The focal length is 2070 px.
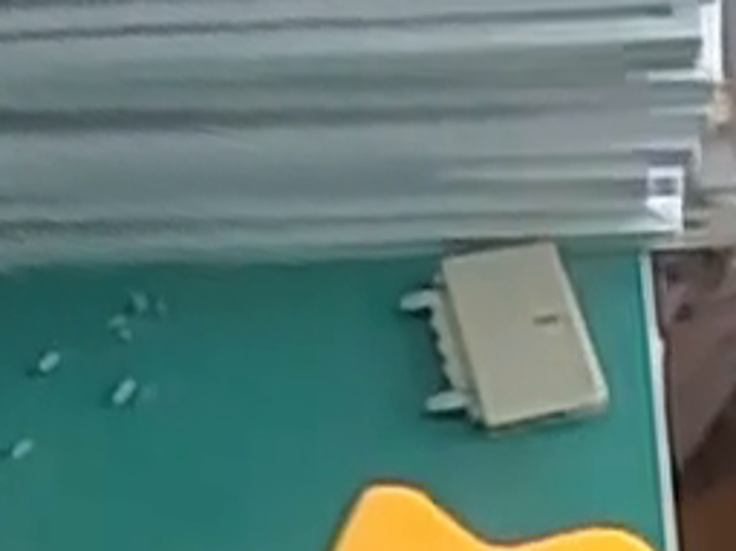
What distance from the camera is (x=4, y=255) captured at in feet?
2.583

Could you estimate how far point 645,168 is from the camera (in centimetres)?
73.7

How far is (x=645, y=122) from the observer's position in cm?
72.4

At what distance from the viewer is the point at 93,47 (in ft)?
2.388

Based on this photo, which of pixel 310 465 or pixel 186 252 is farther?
pixel 186 252

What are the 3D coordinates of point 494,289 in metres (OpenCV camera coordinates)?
(0.044, 0.005, 0.720)

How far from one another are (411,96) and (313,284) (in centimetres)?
8.0

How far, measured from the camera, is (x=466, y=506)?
28.05 inches

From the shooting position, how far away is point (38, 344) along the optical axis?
741 mm

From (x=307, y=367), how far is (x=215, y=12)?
12.6 cm

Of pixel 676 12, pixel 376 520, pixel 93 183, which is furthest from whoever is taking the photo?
pixel 93 183

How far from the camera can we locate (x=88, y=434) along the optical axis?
0.710 metres

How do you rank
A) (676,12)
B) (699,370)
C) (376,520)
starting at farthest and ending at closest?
1. (699,370)
2. (676,12)
3. (376,520)

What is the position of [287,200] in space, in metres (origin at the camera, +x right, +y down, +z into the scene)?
(-0.029, -0.027, 0.755)

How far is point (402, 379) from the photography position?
0.707m

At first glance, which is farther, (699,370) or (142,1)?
(699,370)

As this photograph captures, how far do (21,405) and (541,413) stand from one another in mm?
180

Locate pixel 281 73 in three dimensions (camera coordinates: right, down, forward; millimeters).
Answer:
(-30, -70, 726)

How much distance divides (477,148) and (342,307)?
7.5 centimetres

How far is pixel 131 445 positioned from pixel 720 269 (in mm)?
666

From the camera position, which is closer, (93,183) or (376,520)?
(376,520)

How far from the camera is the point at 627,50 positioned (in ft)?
2.298

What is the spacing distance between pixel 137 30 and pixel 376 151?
0.309 ft
